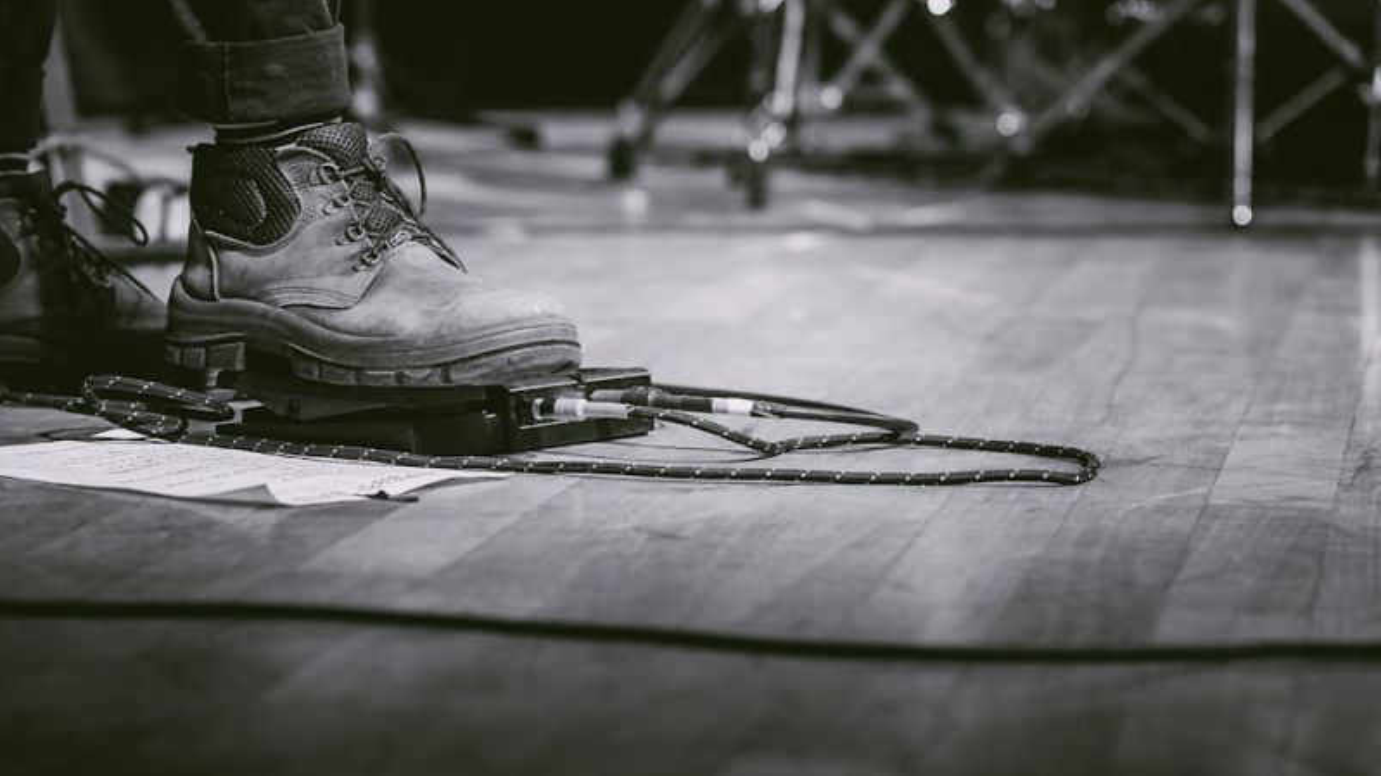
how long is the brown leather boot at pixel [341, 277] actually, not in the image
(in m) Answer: 0.27m
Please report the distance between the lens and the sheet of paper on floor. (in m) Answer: 1.82m
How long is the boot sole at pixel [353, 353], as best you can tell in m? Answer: 0.28m
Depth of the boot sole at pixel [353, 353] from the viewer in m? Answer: 1.93m
